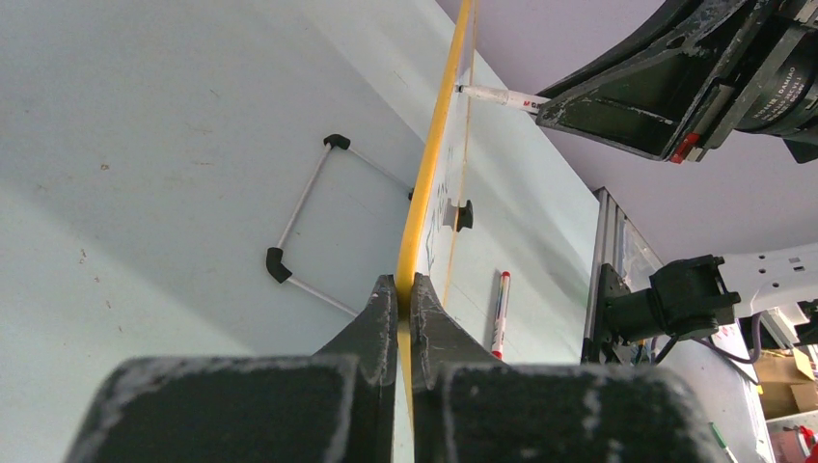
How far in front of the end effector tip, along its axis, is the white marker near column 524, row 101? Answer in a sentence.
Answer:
The axial distance from the jaws to the white marker near column 524, row 101 is 5.9 inches.
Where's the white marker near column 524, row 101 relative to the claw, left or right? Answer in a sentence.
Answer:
Relative to the end effector, the white marker near column 524, row 101 falls on the right.
